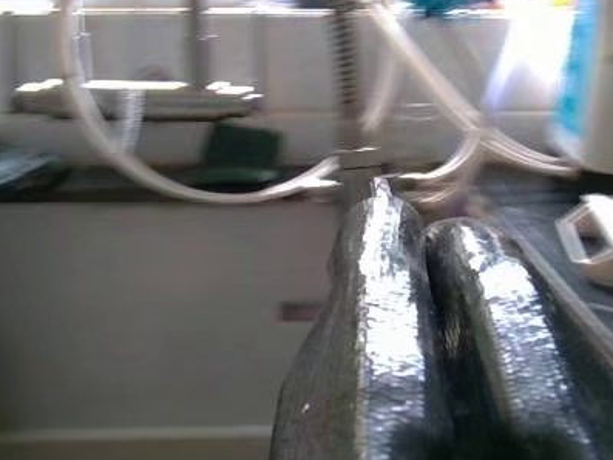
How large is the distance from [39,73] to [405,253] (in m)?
0.509

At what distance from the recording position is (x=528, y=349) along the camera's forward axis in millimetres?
62

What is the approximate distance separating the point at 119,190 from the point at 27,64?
0.135 metres

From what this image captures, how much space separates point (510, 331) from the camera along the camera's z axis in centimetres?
6.4

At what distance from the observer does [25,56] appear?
510mm

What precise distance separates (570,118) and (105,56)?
368 millimetres

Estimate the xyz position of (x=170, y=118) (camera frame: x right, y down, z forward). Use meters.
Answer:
(-0.106, -0.088, 0.489)

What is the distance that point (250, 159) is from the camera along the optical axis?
20.33 inches

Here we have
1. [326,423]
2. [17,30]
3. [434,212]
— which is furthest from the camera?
[17,30]

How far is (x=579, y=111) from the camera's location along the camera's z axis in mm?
419

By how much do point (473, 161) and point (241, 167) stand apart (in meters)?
0.195

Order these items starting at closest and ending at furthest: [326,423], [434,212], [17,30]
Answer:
[326,423] < [434,212] < [17,30]

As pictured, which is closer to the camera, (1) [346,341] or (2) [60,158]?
(1) [346,341]

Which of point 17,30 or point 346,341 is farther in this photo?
point 17,30

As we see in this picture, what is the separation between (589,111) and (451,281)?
383 mm

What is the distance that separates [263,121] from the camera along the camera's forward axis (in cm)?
52.6

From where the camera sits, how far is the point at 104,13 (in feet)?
1.648

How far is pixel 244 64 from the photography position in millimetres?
488

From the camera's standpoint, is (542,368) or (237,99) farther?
(237,99)

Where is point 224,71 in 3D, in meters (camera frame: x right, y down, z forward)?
(-0.064, -0.125, 0.489)

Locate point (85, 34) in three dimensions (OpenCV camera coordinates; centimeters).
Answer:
(-17.5, -15.6, 49.5)

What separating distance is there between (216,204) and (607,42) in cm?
29.7

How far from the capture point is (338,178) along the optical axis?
0.365 metres
